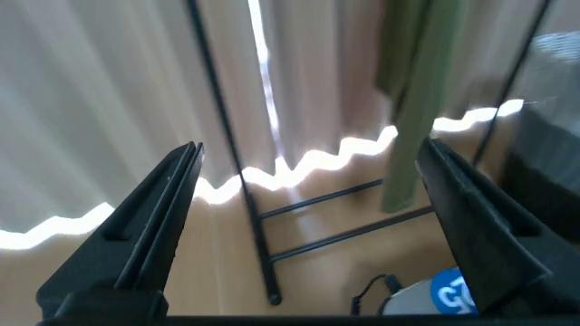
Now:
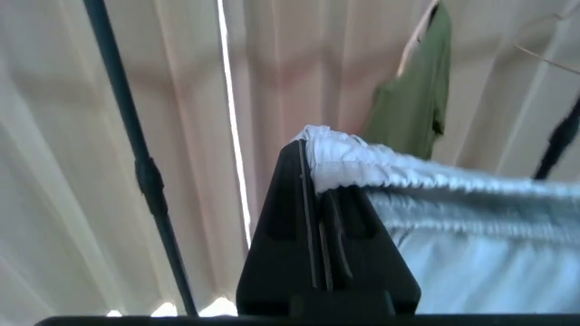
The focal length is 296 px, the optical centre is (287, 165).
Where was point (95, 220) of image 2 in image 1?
[109, 76]
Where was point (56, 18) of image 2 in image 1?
out of view
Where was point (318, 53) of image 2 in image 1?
out of view
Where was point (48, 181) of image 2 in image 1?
[49, 26]
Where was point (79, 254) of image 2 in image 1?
[100, 122]
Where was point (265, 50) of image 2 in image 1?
out of view
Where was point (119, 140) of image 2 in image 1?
out of view
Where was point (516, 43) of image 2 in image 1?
out of view
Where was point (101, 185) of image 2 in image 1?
[106, 26]
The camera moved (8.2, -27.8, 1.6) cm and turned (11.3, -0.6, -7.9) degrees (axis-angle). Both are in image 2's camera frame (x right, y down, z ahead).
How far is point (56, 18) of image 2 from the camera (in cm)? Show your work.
Match in image 1: out of view, so can't triangulate
Depth by eye ≈ 48.9 cm
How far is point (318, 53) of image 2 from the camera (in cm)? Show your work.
Match in image 1: out of view, so can't triangulate
Depth by eye ≈ 60.3 cm
